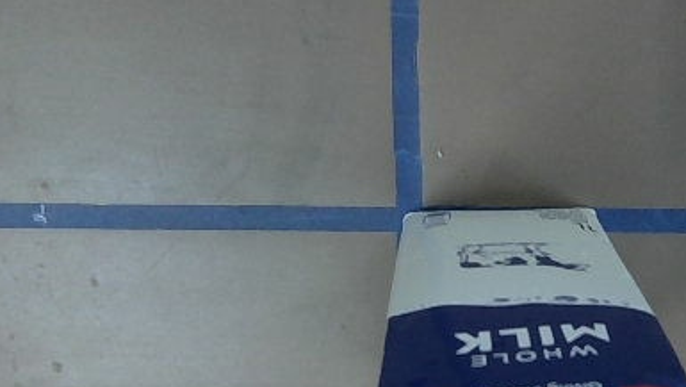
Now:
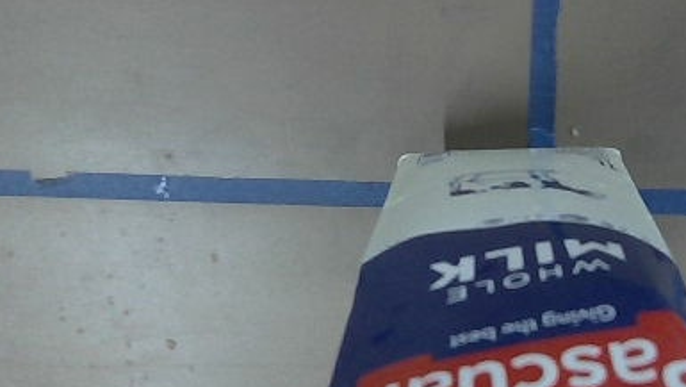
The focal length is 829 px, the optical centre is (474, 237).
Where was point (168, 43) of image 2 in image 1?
[37, 75]
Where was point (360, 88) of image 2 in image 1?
[228, 115]
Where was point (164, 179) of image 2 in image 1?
[42, 207]
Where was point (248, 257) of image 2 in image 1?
[128, 281]
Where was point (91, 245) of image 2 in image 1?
out of view
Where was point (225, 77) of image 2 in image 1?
[95, 107]
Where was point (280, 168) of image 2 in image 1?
[154, 194]
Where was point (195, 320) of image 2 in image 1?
[79, 343]
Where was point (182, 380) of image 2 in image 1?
out of view
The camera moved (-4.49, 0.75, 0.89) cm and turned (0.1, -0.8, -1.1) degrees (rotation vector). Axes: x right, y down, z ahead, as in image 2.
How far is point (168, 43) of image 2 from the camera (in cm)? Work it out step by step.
Same point in image 1: (37, 75)
Lens distortion: small
Without the rotation = (37, 75) rotated by (-0.1, 0.8, 1.1) degrees = (55, 69)
Disparity in x = 55 - 168 = -113 px
Pixels from centre = 55 - 474 = -419 px
Depth = (focal length * move right - pixels from centre * move ahead) / disparity = (829 * (-4.49) - (-419) * 0.89) / (-113) = (-3722.21 - (-372.91)) / (-113) = -3349.3 / (-113) = 29.6 cm
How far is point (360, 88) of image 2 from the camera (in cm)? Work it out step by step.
Same point in image 1: (228, 115)
Lens distortion: small
Without the rotation = (228, 115) rotated by (-0.1, 0.8, 1.1) degrees = (243, 112)
Disparity in x = 243 - 360 = -117 px
Pixels from centre = 243 - 474 = -231 px
Depth = (focal length * move right - pixels from centre * move ahead) / disparity = (829 * (-4.49) - (-231) * 0.89) / (-117) = (-3722.21 - (-205.59)) / (-117) = -3516.62 / (-117) = 30.1 cm
